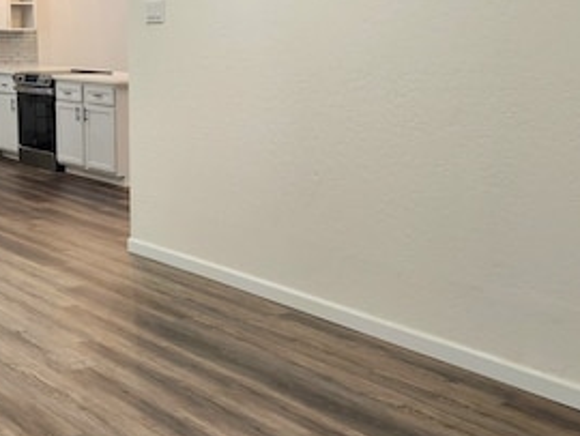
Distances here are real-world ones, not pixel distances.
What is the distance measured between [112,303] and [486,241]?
1780mm

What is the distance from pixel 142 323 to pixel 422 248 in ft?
4.11

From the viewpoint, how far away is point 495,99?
325 cm

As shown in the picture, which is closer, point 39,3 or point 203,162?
point 203,162

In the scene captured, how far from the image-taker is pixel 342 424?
2980mm

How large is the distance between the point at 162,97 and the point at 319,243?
4.56 feet

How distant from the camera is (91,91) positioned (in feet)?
24.5

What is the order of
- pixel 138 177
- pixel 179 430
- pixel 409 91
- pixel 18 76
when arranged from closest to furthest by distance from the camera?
pixel 179 430, pixel 409 91, pixel 138 177, pixel 18 76

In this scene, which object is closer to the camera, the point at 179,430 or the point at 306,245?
the point at 179,430

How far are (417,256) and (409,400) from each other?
0.64m

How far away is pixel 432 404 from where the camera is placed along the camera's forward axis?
316 cm

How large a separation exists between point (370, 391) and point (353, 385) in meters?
0.08

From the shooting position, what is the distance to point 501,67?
322 cm

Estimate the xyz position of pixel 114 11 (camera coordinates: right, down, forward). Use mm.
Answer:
(-1957, -2303, 9921)

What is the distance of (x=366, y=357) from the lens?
3.60m

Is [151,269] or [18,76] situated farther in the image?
[18,76]

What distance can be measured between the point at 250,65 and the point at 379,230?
1.08m

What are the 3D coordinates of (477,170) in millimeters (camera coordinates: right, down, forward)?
(672, -173, 3345)

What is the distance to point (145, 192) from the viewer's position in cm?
511

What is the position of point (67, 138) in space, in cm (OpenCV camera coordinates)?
(-199, -71, 794)

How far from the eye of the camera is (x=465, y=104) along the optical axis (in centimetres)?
335

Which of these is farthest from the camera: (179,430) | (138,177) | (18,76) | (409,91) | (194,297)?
(18,76)

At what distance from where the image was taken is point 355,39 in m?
3.72
